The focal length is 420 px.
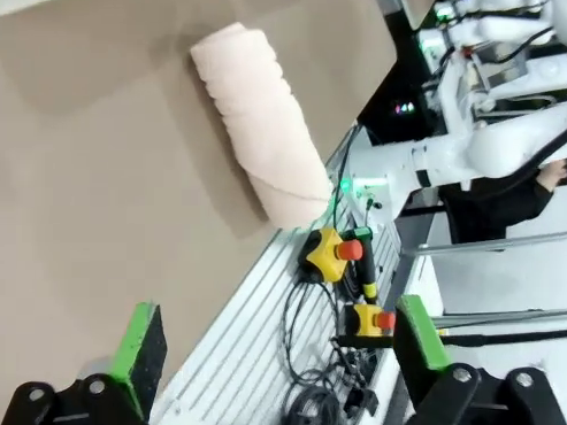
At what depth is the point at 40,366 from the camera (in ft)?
0.79

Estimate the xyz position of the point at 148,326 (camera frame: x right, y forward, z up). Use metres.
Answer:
(-0.042, 0.122, -0.036)

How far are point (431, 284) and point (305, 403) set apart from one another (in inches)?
29.05

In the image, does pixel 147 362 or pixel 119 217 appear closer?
pixel 147 362

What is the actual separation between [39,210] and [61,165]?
0.124ft

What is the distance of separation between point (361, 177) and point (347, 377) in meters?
0.45

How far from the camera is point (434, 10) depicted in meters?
1.93

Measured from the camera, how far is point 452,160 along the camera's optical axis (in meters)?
0.84

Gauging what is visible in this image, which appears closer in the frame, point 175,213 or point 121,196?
point 121,196

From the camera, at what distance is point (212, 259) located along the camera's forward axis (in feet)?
1.28

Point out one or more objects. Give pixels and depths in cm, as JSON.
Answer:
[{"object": "cream towel", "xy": [262, 124], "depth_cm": 38.9}]

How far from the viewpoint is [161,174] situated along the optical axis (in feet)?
1.15

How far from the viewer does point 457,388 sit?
89 mm

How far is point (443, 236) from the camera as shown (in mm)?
2698

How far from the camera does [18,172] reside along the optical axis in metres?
0.24

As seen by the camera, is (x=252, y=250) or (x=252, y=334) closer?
(x=252, y=250)

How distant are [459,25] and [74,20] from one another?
184.0cm

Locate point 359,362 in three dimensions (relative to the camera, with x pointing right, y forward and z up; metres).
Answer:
(0.169, 0.877, -0.334)
